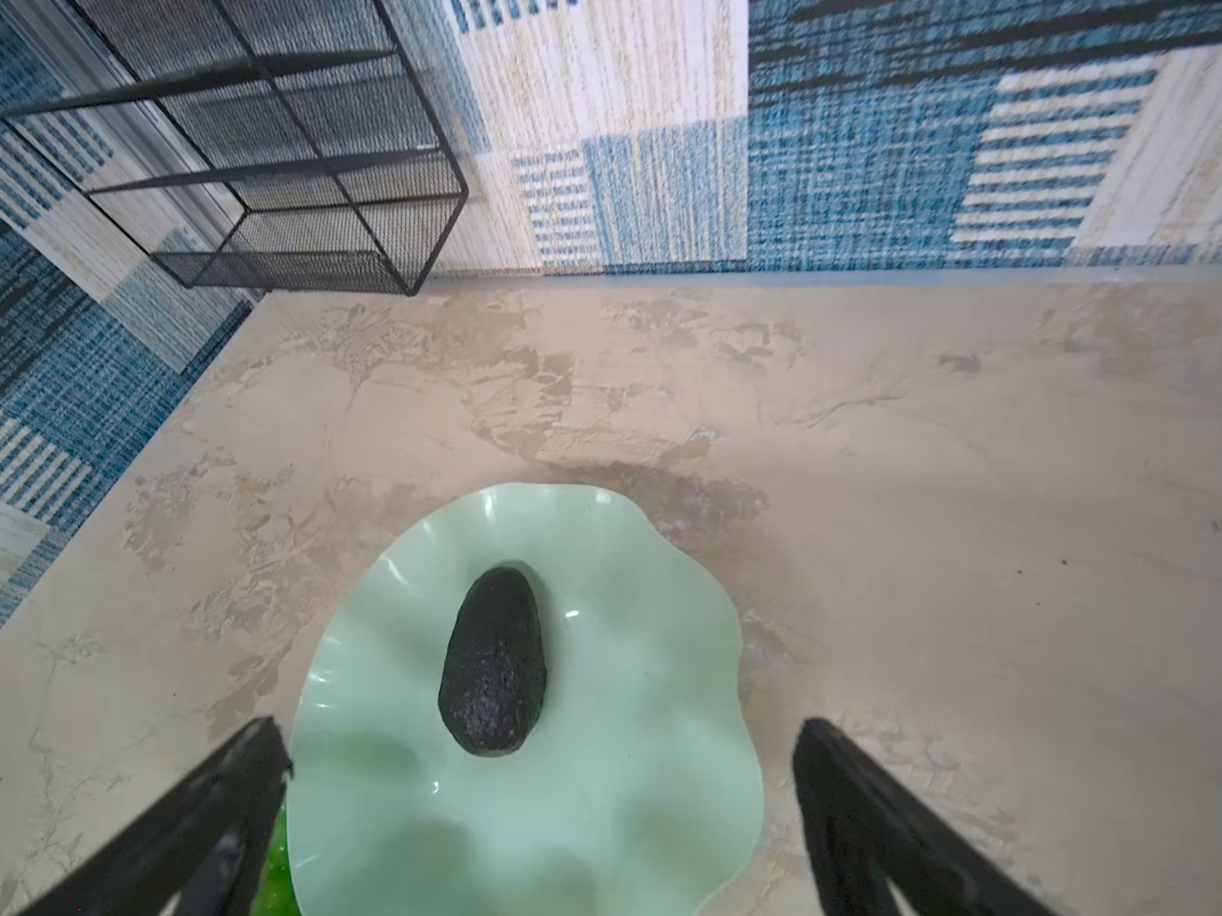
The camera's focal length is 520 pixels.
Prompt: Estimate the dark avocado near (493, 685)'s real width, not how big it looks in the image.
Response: 5.4cm

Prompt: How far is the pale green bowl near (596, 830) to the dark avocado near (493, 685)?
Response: 8.2cm

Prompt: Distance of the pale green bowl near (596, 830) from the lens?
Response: 25.9cm

